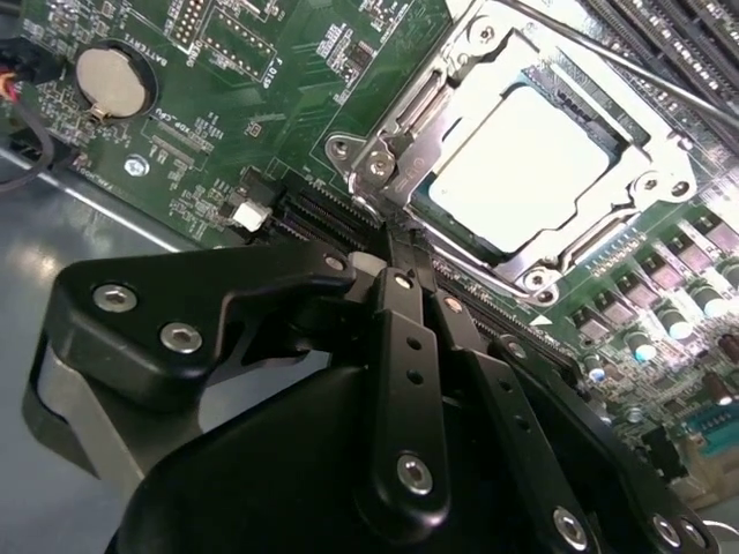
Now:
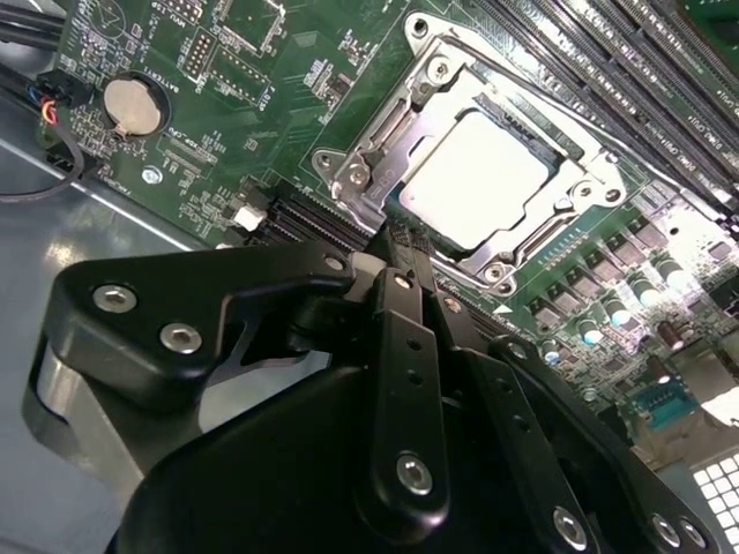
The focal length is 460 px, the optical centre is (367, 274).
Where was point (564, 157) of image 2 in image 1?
[627, 143]
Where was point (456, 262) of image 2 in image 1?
[492, 267]
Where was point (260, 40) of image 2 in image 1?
[264, 1]
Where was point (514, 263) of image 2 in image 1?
[559, 268]
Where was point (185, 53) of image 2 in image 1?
[174, 17]
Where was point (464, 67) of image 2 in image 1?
[514, 31]
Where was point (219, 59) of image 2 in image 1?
[215, 24]
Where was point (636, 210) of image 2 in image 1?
[706, 206]
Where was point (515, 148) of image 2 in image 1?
[570, 131]
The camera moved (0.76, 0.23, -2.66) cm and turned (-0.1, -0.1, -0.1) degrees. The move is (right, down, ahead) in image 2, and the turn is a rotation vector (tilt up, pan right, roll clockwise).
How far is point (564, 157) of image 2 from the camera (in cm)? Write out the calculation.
In image 1: (627, 143)
Lens distortion: small
With the camera's turn undone = (627, 143) rotated by (0.1, 0.1, 0.1) degrees = (628, 142)
Shift in x = 628 − 564 = 64 px
Pixels from centre = 628 − 367 = 261 px
Depth = (focal length × move right − pixels from centre × move ahead) ÷ shift = (460 × 0.76 − 261 × (-2.66)) ÷ 64 = (349.6 − (-694.26)) ÷ 64 = 1043.86 ÷ 64 = 16.3 cm
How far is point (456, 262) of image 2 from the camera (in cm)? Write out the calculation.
In image 1: (492, 267)
Lens distortion: small
With the camera's turn undone = (492, 267) rotated by (0.1, 0.1, 0.1) degrees = (493, 266)
Shift in x = 493 − 456 = 37 px
Pixels from centre = 493 − 367 = 126 px
Depth = (focal length × move right − pixels from centre × move ahead) ÷ shift = (460 × 0.76 − 126 × (-2.66)) ÷ 37 = (349.6 − (-335.16)) ÷ 37 = 684.76 ÷ 37 = 18.5 cm
